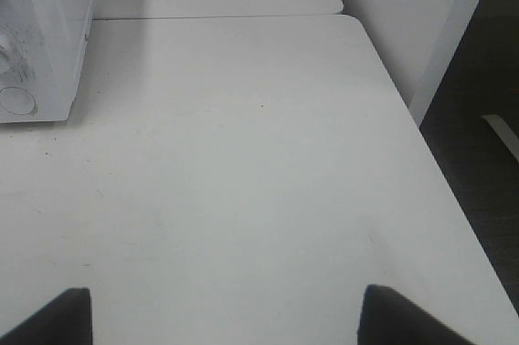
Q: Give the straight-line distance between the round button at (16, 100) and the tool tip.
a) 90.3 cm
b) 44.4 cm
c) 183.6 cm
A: b
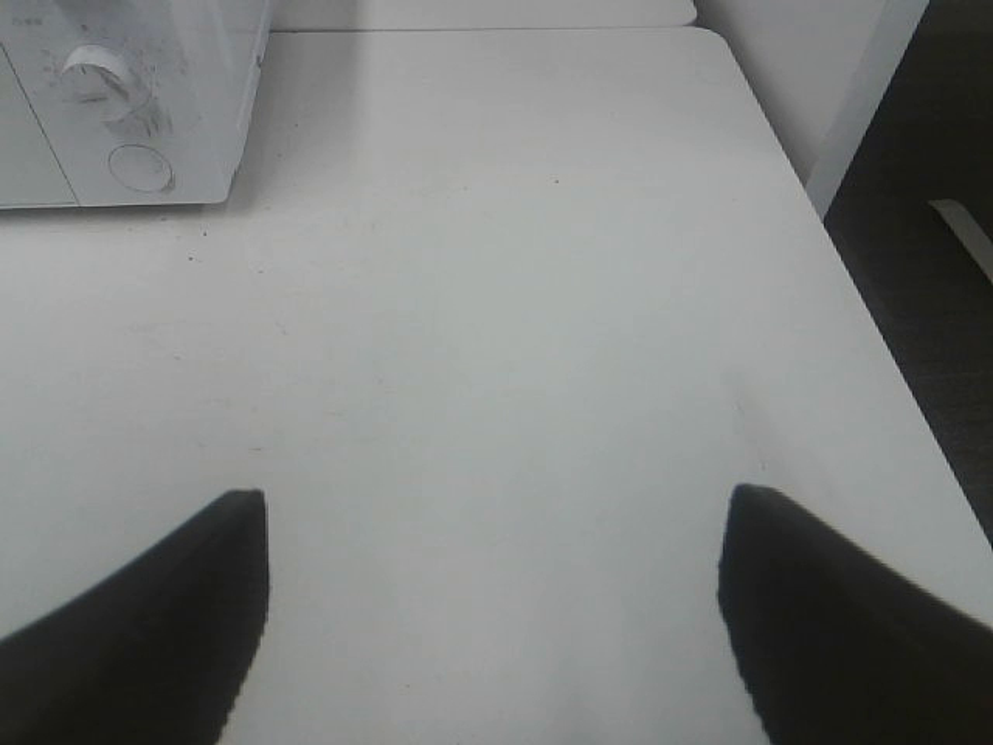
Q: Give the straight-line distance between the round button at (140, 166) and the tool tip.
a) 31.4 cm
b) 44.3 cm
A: b
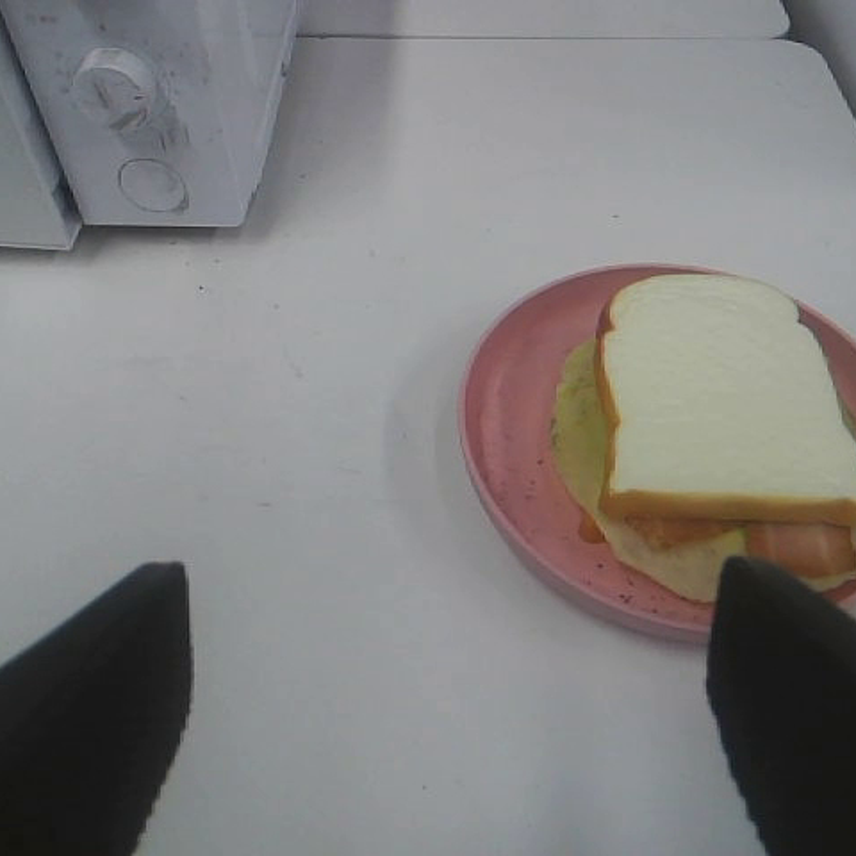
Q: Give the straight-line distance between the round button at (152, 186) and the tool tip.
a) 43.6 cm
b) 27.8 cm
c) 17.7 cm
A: a
